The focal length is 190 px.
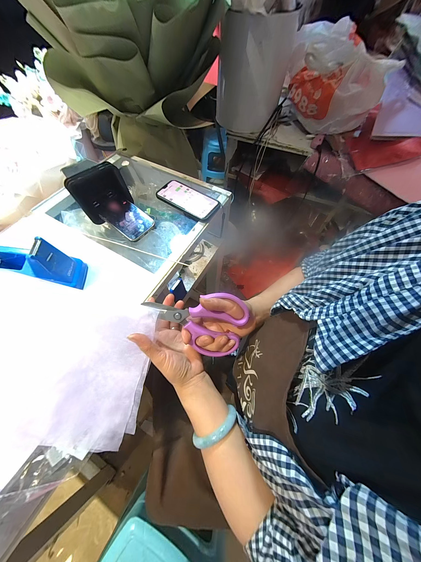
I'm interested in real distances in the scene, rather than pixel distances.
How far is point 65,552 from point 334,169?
1.71 m

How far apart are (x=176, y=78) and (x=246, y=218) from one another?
0.59m

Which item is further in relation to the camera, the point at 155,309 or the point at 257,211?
the point at 257,211

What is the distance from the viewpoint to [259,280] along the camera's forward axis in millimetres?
1198

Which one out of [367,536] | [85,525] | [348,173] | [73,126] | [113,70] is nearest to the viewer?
[367,536]

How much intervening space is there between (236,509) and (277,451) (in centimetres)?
12.8

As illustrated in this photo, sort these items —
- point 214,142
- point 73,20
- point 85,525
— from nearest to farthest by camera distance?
point 73,20
point 85,525
point 214,142

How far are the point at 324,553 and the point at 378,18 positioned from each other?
1547mm

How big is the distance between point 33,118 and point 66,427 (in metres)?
1.45

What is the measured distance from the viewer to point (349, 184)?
0.63 meters

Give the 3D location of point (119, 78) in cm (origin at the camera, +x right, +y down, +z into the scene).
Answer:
(-21.5, -48.1, 44.1)

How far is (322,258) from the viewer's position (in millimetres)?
310

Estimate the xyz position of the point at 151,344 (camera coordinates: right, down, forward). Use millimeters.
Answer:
(-78, 85, 245)

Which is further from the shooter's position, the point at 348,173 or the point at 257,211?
the point at 257,211

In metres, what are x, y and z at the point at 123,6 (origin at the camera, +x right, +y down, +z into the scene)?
(-0.156, -0.493, 0.333)

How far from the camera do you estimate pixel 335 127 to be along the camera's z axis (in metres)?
0.62

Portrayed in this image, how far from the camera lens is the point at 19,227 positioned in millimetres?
441

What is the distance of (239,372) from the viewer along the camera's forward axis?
329 millimetres

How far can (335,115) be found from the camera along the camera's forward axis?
0.58 metres

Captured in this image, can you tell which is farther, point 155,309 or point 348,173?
point 348,173

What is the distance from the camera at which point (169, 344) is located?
0.30 m

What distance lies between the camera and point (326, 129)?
62.8cm

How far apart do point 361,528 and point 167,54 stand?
0.72 metres
